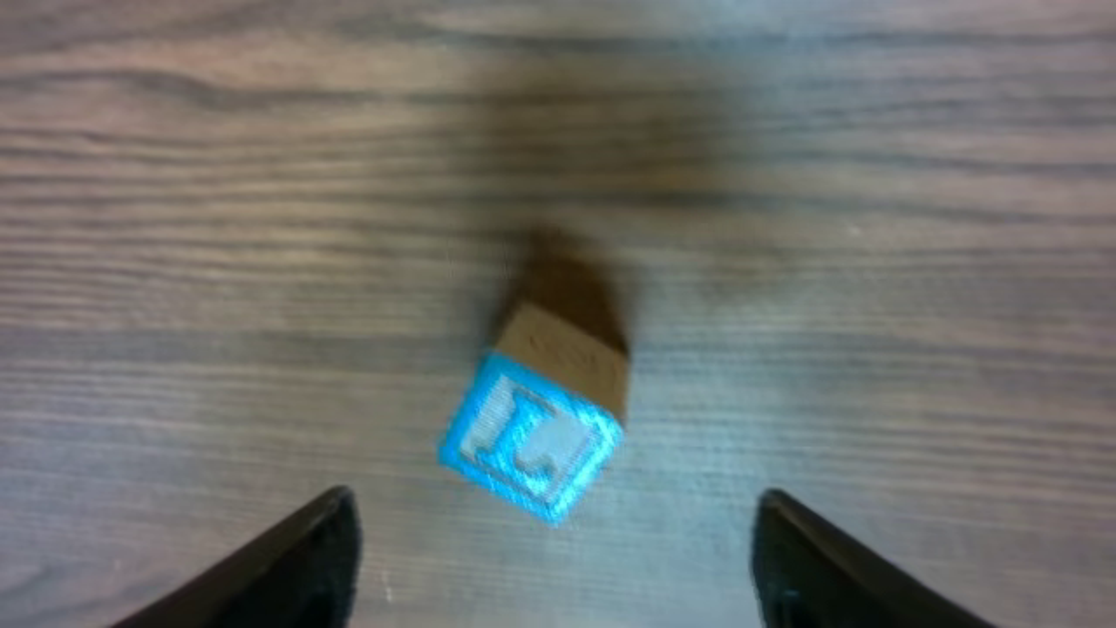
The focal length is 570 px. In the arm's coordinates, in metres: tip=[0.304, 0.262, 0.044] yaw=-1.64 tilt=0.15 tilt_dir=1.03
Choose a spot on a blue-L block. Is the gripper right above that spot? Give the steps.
Blue-L block: pixel (532, 438)
Going straight down, the gripper lands at: (564, 460)
Gap right in the image ≈ -0.006 m
Gap up in the image ≈ 0.004 m
Image right, in the arm's axes = (cos(yaw), sin(yaw)) = (cos(-1.64), sin(-1.64)) = (-0.069, -0.998)
Image up, in the arm's axes = (-sin(yaw), cos(yaw)) = (0.998, -0.069)
Move = gap right × image right + gap up × image up = -0.006 × (-0.069, -0.998) + 0.004 × (0.998, -0.069) = (0.004, 0.006) m
Target = tip + move = (0.304, 0.262) + (0.004, 0.006) = (0.308, 0.268) m
Distance to move = √(0.004² + 0.006²) = 0.007 m
Lined up (within 0.02 m)? 0.007 < 0.02, so yes
